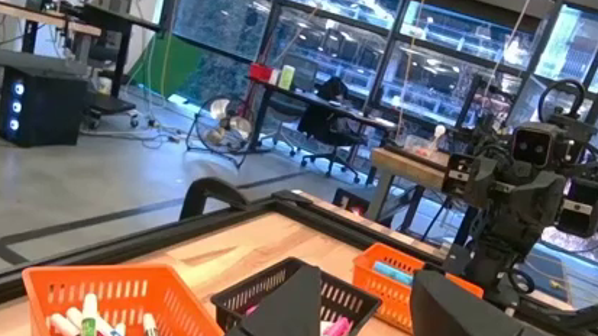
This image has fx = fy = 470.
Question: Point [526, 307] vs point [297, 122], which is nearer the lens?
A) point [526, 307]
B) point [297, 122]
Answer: A

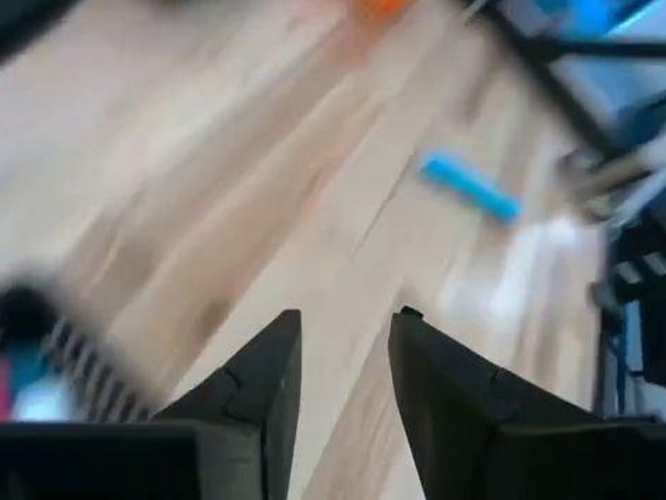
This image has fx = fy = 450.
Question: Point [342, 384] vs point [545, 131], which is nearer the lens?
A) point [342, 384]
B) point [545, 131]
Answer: A

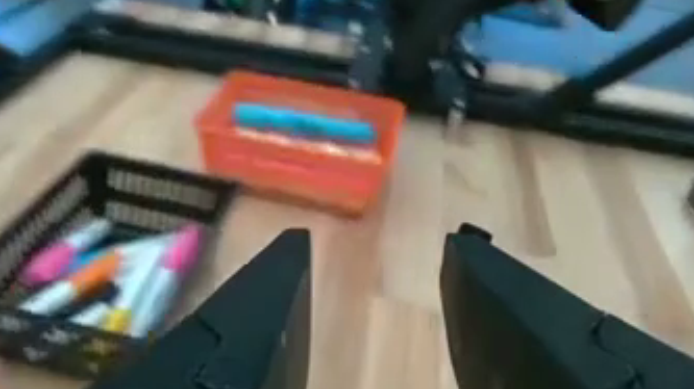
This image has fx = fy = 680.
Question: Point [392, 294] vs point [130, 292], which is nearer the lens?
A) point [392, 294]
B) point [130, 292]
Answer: B

